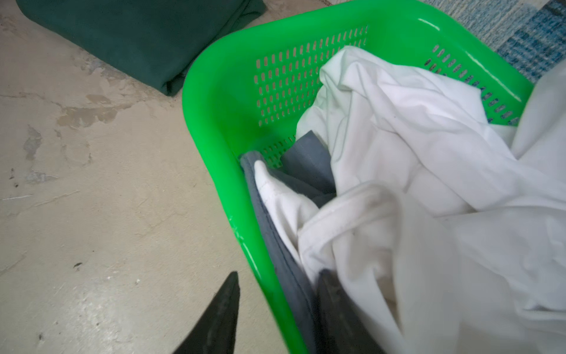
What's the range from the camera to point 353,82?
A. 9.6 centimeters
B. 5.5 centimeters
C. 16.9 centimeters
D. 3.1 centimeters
C.
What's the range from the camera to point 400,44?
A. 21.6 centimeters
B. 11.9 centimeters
A.
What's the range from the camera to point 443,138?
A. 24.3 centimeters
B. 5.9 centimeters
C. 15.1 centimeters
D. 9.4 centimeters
C.
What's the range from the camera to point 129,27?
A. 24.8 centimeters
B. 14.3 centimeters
A.
